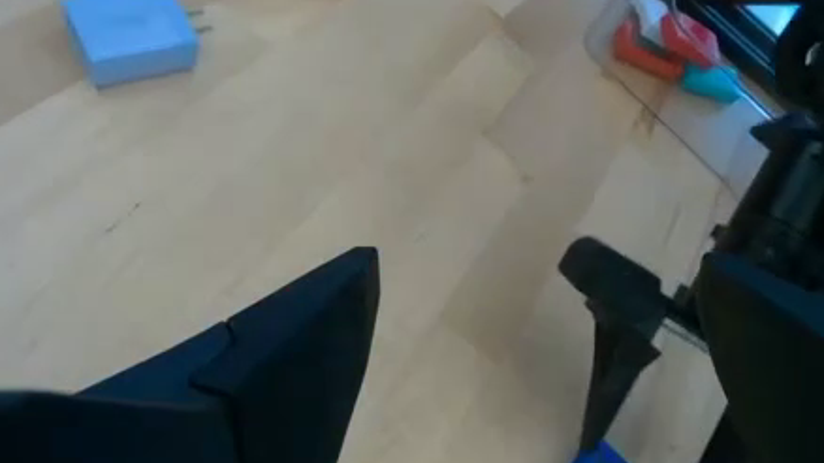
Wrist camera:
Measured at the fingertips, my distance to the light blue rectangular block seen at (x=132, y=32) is twelve inches.
